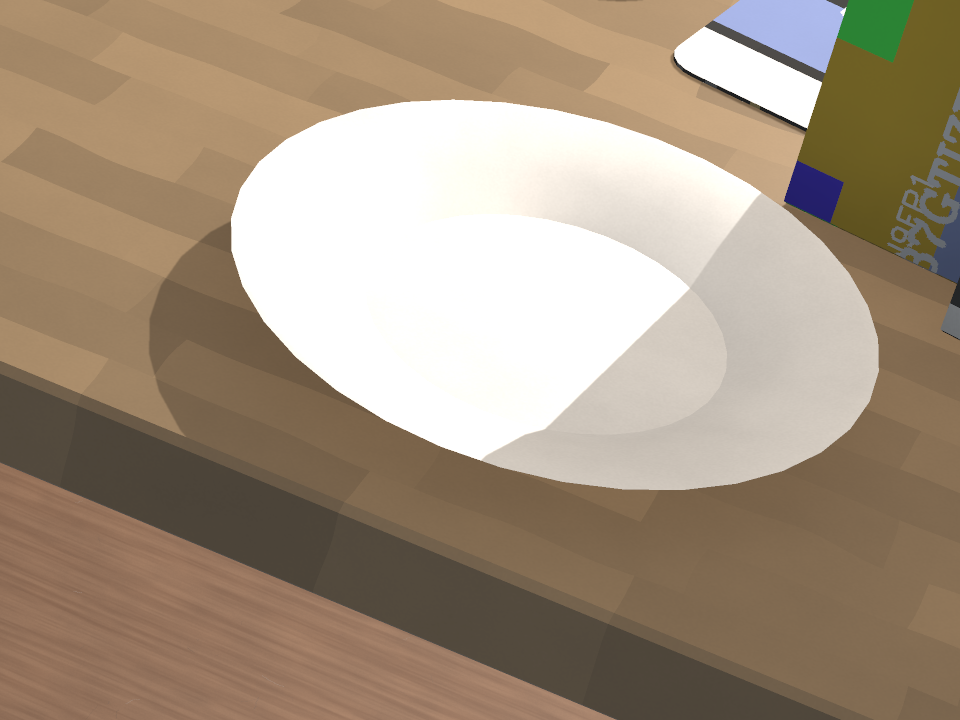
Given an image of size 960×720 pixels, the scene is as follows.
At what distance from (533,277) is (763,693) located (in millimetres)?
149

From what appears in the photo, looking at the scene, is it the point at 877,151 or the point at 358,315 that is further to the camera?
the point at 877,151

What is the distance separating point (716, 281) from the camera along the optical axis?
796mm

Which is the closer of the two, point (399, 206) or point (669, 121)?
point (399, 206)

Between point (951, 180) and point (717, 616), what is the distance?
0.586 ft

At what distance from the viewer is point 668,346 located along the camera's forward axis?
0.772 meters

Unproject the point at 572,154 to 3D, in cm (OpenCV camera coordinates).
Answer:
(2.5, -5.5, 82.1)

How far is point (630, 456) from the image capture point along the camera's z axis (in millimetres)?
717

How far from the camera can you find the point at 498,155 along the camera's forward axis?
0.815 m

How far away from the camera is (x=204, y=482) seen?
2.323 ft

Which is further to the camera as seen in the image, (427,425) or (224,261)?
(224,261)

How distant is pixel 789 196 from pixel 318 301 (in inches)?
6.49

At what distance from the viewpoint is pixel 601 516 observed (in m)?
0.716

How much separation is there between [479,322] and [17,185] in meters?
0.123

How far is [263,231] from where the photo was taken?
0.755 meters

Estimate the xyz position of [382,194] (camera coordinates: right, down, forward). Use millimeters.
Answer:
(-25, -43, 791)

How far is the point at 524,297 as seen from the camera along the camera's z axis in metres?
0.776
